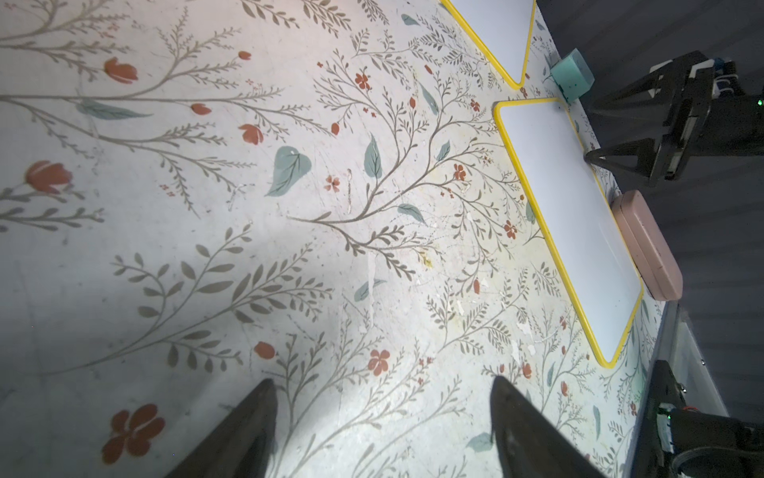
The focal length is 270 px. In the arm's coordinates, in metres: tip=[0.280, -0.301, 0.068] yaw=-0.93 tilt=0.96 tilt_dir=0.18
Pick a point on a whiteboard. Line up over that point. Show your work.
Whiteboard: pixel (563, 191)
Spot straight below the gripper: (328, 377)
Error right in the image: about 0.302 m
Error up in the image: about 0.185 m
Image right, in the arm's axes = (cos(yaw), sin(yaw)) = (cos(-0.93), sin(-0.93)) = (0.598, -0.802)
Image up, in the arm's axes = (-sin(yaw), cos(yaw)) = (0.802, 0.598)
Move = error right * image right + error up * image up = 0.302 * (0.598, -0.802) + 0.185 * (0.802, 0.598) = (0.329, -0.132) m
Goal = tip + move = (0.280, -0.301) + (0.329, -0.132) = (0.609, -0.433) m
Length of the move = sqrt(0.329^2 + (-0.132)^2) = 0.354 m
Lined up before moving (within 0.02 m)? 0.354 >= 0.02, so no
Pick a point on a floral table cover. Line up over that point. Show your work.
Floral table cover: pixel (266, 211)
Spot straight below the gripper: (328, 377)
Error right in the image: about -0.040 m
Error up in the image: about 0.076 m
Image right, in the arm's axes = (cos(yaw), sin(yaw)) = (cos(-0.93), sin(-0.93)) = (0.598, -0.802)
Image up, in the arm's axes = (-sin(yaw), cos(yaw)) = (0.802, 0.598)
Move = error right * image right + error up * image up = -0.040 * (0.598, -0.802) + 0.076 * (0.802, 0.598) = (0.037, 0.078) m
Goal = tip + move = (0.280, -0.301) + (0.037, 0.078) = (0.317, -0.223) m
Length of the move = sqrt(0.037^2 + 0.078^2) = 0.086 m
Lined up before moving (within 0.02 m)? 0.086 >= 0.02, so no
